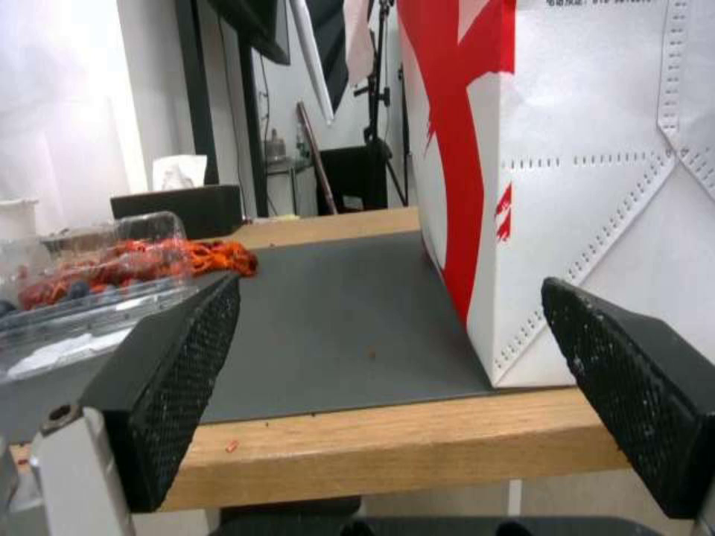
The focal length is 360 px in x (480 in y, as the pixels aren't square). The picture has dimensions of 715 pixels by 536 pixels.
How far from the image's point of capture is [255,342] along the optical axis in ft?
1.035

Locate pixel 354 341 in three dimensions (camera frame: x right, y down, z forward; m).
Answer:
(-0.002, 0.047, 0.301)

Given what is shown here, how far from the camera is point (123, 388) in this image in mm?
72

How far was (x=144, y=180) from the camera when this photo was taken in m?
0.830

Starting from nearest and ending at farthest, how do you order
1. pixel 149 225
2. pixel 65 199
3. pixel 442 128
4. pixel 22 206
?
pixel 442 128
pixel 149 225
pixel 22 206
pixel 65 199

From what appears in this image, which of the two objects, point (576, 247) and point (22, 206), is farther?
point (22, 206)

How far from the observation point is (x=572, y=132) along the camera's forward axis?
18.9cm

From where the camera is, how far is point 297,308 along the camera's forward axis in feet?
1.222

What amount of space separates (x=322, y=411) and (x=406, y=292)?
173 millimetres

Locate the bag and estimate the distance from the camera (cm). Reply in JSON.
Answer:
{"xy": [596, 186], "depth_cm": 19.4}

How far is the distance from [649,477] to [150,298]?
42.7cm

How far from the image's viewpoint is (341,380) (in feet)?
0.836

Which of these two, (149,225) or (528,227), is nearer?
(528,227)

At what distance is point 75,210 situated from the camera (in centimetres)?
81.3

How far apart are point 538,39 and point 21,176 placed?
1.067 metres

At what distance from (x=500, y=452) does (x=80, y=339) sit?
35.9 cm

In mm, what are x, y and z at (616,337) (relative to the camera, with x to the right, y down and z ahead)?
(63, 13, 86)

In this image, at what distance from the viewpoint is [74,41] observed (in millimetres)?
763
